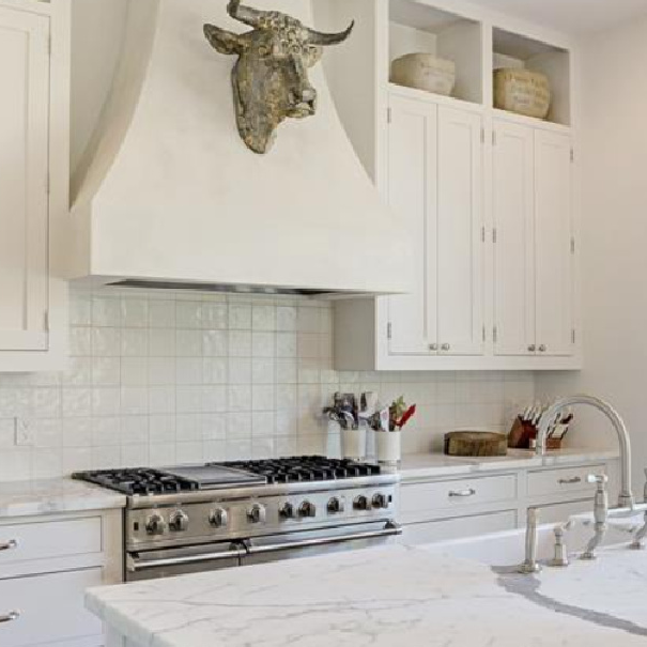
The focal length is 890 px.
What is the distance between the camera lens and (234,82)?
11.4 feet

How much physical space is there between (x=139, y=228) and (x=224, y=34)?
847 mm

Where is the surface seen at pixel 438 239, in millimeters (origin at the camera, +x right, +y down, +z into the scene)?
(545, -393, 4215)

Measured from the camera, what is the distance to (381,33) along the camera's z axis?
405cm

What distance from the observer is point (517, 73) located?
4601 mm

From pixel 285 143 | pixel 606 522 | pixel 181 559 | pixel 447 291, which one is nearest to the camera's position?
pixel 606 522

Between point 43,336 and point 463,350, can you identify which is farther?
point 463,350

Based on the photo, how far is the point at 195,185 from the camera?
3.27m

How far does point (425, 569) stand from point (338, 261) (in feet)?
6.46

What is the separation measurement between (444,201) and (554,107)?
3.49ft

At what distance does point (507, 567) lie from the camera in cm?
179

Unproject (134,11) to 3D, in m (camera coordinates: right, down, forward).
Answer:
(-0.75, -1.23, 3.65)

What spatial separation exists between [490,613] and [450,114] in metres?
3.19

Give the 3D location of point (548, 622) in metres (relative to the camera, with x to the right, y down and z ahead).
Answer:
(0.36, 0.48, 1.40)

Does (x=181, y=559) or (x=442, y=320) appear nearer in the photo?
(x=181, y=559)

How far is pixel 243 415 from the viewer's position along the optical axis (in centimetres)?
391

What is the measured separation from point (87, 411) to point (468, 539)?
1.96 metres

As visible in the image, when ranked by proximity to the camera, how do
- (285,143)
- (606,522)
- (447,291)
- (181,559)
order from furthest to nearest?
1. (447,291)
2. (285,143)
3. (181,559)
4. (606,522)

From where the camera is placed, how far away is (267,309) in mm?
4025

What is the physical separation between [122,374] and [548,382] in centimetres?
245

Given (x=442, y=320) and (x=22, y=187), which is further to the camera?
(x=442, y=320)

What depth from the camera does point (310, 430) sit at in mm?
4110

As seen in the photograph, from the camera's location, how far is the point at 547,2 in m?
4.34
